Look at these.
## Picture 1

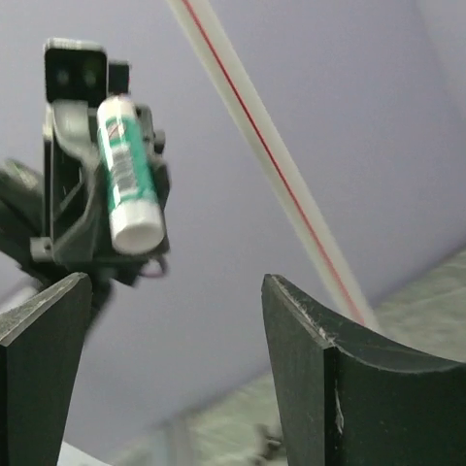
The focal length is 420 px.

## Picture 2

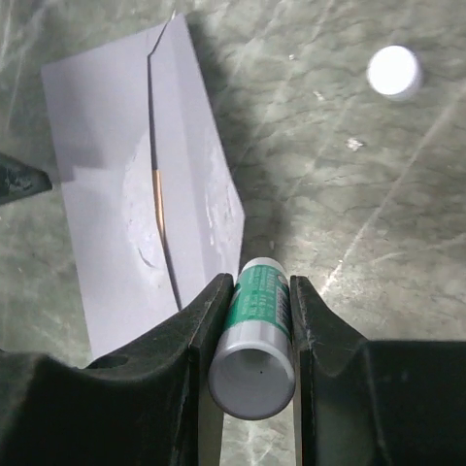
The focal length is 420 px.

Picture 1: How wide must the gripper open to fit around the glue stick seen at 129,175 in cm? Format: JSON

{"estimate_cm": 1.9}

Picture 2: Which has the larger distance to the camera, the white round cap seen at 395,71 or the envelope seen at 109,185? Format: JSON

{"estimate": "envelope"}

